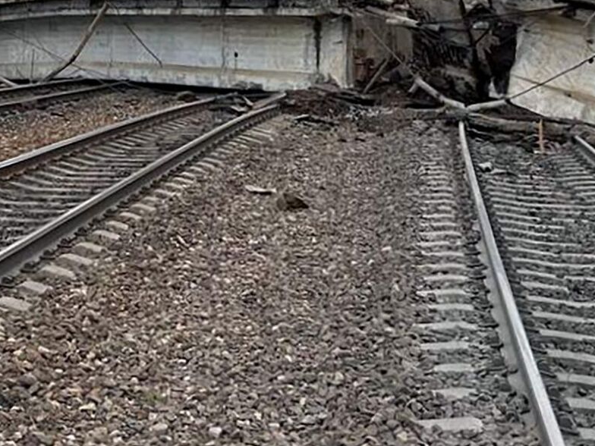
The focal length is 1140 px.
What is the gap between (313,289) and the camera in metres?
8.15

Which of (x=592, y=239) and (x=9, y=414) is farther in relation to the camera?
(x=592, y=239)

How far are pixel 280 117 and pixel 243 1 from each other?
521 centimetres

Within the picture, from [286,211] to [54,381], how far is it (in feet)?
17.5

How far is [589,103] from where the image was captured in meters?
20.3

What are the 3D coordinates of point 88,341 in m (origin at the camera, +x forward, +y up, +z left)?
(6.61, -0.69, 1.21)

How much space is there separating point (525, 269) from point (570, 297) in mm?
661

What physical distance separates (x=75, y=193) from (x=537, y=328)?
5169 mm

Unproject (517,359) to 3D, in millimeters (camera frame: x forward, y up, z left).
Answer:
(6176, -698, -1126)

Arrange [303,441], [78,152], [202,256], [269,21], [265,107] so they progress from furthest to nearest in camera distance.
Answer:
1. [269,21]
2. [265,107]
3. [78,152]
4. [202,256]
5. [303,441]

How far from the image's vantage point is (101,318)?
7.04 m

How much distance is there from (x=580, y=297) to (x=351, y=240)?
2382mm

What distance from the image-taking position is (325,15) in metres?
22.7

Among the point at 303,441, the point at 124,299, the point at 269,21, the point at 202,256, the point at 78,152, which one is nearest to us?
the point at 303,441

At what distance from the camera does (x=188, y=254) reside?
8.95m

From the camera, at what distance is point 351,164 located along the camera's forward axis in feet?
47.7

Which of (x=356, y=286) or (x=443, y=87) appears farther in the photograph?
(x=443, y=87)

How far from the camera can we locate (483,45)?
905 inches

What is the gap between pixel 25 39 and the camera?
27055mm

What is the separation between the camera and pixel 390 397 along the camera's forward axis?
583 centimetres

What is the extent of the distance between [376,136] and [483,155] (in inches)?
103

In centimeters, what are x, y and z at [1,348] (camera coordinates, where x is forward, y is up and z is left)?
(622, -69, 162)
